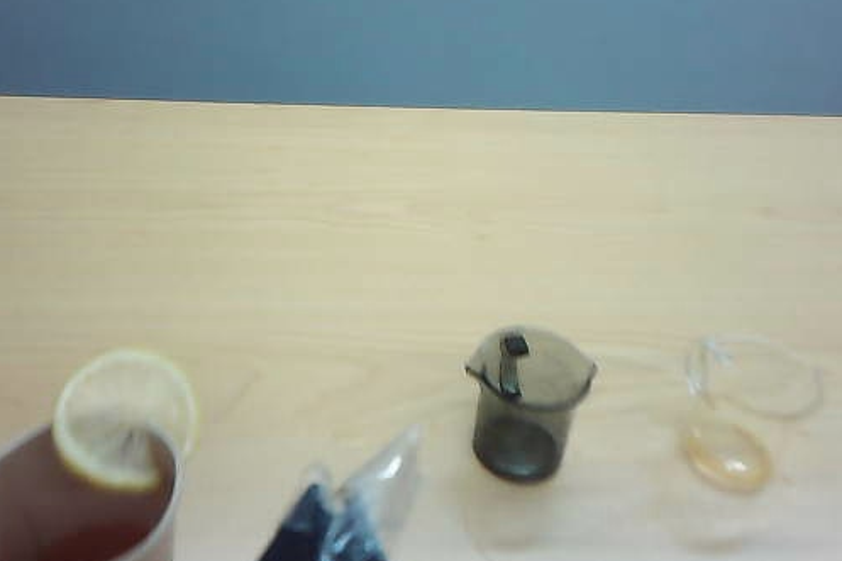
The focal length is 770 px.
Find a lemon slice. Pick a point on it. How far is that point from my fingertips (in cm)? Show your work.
Where the fingertips would meet: at (328, 517), depth ≈ 9.5 cm
Lemon slice: at (124, 417), depth ≈ 30.7 cm
Ahead = object depth - fingertip depth = 30.7 - 9.5 = 21.2 cm
Right of the fingertips ≈ -10.2 cm
Down from the fingertips ≈ 4.5 cm
Distance = √(ahead² + right² + down²) = √(21.2² + (-10.2)² + 4.5²) = 24.0 cm
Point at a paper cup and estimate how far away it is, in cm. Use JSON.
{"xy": [68, 546], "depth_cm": 31.7}
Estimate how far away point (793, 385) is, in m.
0.484
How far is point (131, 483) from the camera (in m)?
0.294
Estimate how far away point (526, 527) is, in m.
0.386
